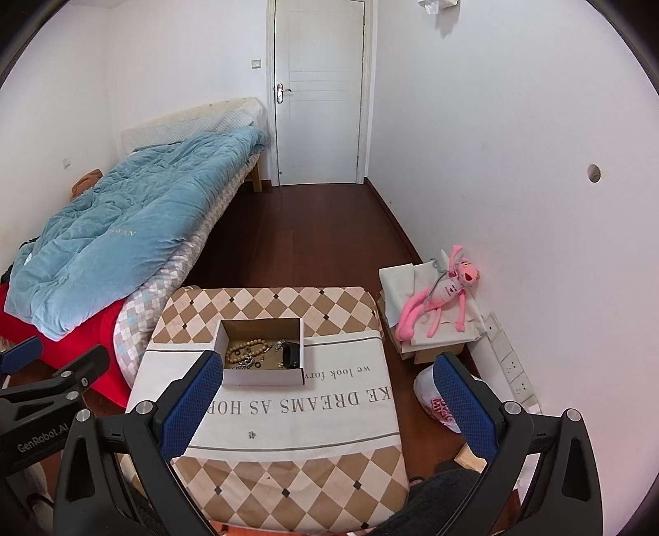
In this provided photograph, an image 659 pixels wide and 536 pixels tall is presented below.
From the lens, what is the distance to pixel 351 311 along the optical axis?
0.629m

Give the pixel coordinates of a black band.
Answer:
(292, 355)

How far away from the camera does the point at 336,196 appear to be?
2.285m

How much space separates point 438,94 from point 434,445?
1.566 m

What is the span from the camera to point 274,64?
5.280 feet

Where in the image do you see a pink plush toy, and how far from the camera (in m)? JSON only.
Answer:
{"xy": [440, 300], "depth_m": 0.945}

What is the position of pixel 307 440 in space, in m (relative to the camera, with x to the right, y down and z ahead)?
(-0.036, 0.287, 0.390)

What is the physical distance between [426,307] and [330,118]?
1.990 metres

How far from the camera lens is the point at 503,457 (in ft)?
0.143

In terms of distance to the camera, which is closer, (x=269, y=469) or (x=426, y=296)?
(x=269, y=469)

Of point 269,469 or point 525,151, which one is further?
point 525,151

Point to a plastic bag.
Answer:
[436,402]

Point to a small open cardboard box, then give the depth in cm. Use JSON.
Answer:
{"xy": [263, 375], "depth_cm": 43.9}

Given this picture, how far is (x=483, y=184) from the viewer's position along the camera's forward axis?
30.73 inches

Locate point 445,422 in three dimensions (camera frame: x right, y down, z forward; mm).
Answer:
(402, 482, 697)

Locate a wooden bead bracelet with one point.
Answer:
[246, 350]

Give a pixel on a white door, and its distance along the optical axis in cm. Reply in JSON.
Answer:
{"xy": [321, 90], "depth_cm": 184.5}

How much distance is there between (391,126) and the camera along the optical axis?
1611 mm

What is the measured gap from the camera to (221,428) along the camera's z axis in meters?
0.392

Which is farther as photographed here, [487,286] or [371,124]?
[371,124]

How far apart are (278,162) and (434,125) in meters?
1.660

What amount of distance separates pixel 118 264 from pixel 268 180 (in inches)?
83.08

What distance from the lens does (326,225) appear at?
1.855 meters
